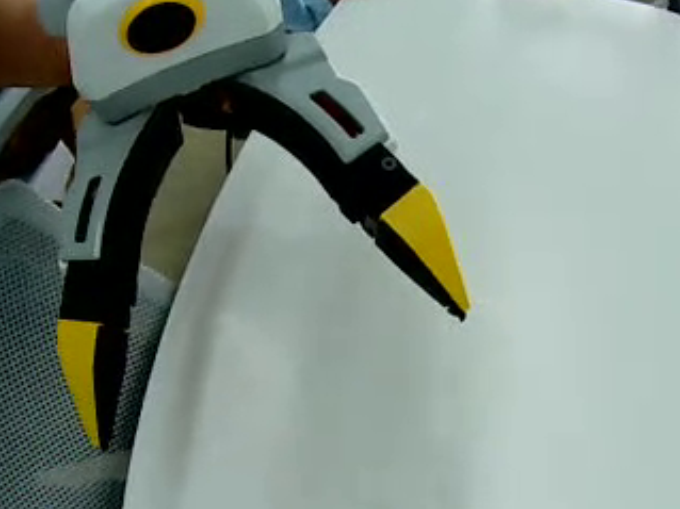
**whats closer to the camera point <82, 433> or point <369, 47>**
Point <82, 433> is closest.

**Given point <438, 18> and point <265, 162>, return the one closer to the camera.**
Point <265, 162> is nearer the lens.

**From this vantage point, how far off is point <499, 96>, in m?**
Point <499, 96> sits about 0.352 meters away.

**Camera-to-point <497, 307> range, in m?**
That's 0.244 meters.

**Could you estimate how far point <538, 45> is from the camera, in m?**
Somewhere near 0.395 meters.

